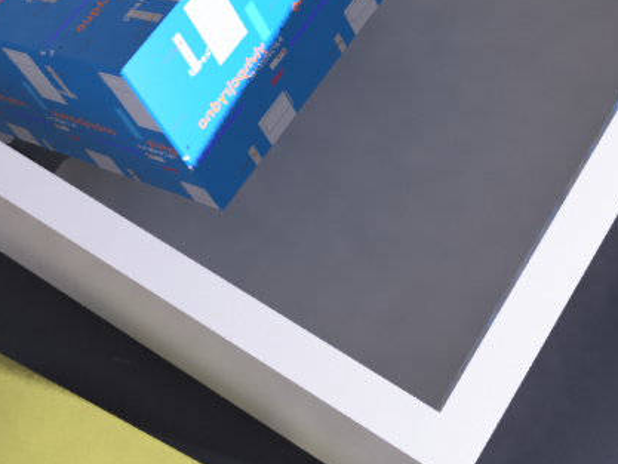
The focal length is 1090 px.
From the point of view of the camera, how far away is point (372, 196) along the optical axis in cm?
53.5

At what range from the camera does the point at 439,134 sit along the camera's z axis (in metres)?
0.543

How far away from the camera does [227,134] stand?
0.345 m

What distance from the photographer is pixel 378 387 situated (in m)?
0.292

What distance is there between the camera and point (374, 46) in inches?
21.95

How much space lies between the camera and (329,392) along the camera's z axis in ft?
0.958

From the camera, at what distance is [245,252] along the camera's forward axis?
1.734 ft

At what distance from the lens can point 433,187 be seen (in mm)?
535
